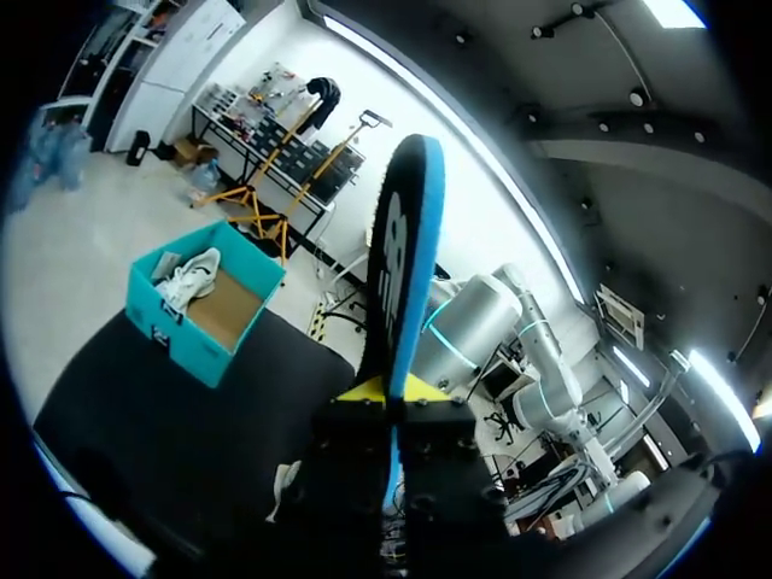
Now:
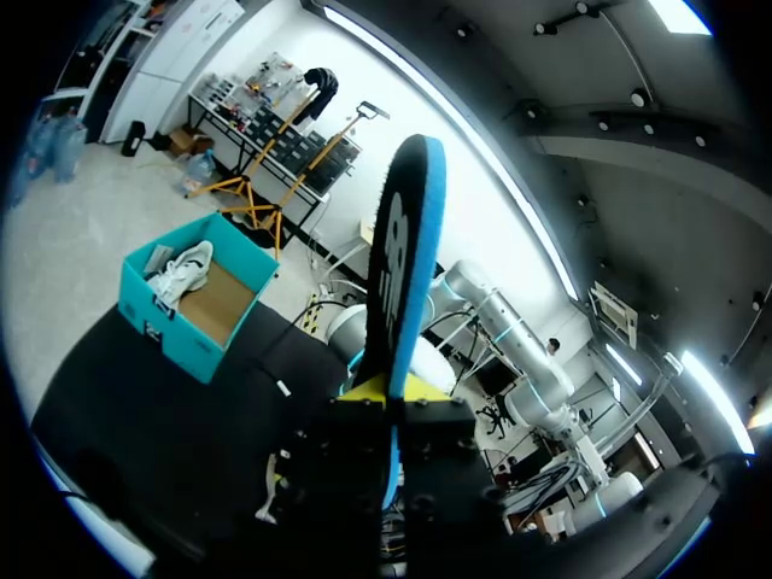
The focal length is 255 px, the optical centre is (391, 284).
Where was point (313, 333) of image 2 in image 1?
[320, 340]
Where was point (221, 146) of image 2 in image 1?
[225, 156]
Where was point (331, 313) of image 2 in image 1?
[338, 321]
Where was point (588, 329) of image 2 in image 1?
[594, 333]
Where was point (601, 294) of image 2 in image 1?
[607, 297]
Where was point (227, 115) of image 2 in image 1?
[231, 125]
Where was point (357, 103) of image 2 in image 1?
[360, 112]
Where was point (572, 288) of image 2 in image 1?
[578, 292]
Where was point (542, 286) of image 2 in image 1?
[548, 290]
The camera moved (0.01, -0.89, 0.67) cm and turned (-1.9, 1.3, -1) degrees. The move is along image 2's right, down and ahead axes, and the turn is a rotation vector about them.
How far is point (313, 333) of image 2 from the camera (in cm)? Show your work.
Same point in image 1: (320, 340)
Lens distortion: small
Without the rotation = (320, 340) rotated by (1.9, -1.3, 1) degrees = (313, 330)
Disparity in y = 330 - 333 = -3 px, too small to triangulate
Estimated depth ≈ 212.9 cm
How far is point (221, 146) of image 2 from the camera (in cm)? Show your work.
Same point in image 1: (225, 156)
Lens distortion: too large to triangulate
Estimated depth ≈ 261.4 cm
